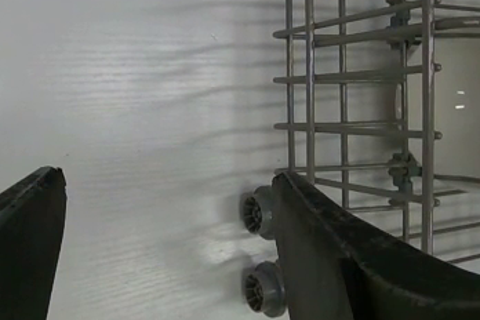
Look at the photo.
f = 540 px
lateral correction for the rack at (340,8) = right
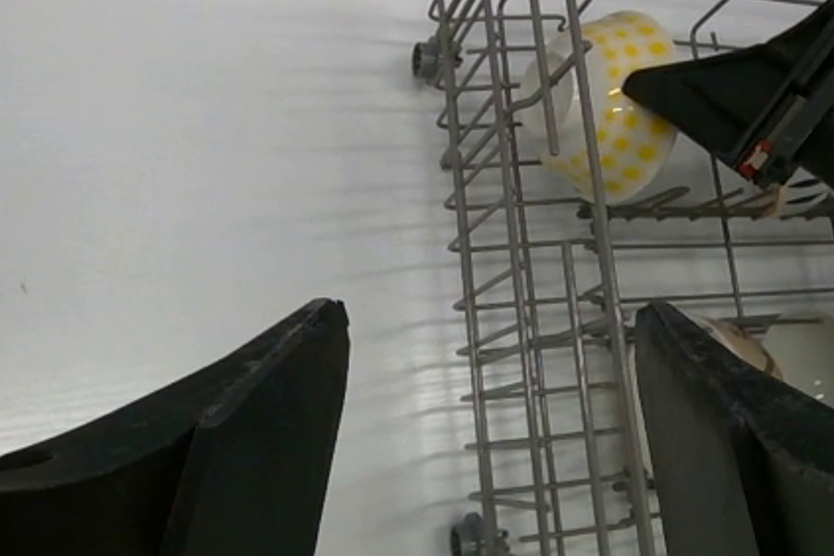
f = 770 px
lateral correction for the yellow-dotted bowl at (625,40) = right
